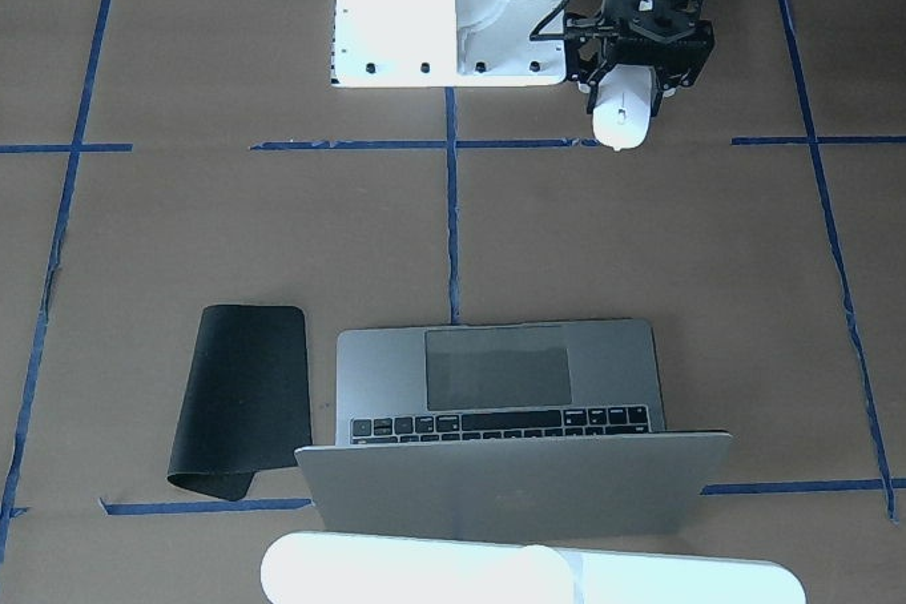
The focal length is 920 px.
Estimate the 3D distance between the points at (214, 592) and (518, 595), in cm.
42.5
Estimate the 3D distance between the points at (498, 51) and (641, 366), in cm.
40.7
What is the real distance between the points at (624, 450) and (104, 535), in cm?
47.6
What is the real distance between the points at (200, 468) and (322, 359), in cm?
15.2
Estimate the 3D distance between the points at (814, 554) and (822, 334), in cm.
22.8
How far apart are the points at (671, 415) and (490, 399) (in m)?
0.174
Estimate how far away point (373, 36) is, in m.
1.039
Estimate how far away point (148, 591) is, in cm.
78.7
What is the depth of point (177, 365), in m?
0.875
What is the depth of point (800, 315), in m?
0.928
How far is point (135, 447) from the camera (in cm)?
84.4
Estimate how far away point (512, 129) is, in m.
1.011
